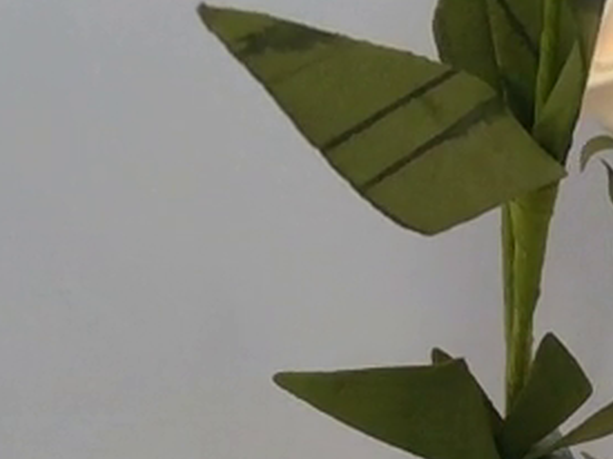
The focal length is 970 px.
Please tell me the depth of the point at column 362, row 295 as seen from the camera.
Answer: 38.4cm.
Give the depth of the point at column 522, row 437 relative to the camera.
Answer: 12.0cm.
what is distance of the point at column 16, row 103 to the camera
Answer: 38.5cm.
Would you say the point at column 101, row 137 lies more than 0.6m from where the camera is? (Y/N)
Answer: N.
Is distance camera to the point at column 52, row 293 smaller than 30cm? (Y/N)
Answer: N.
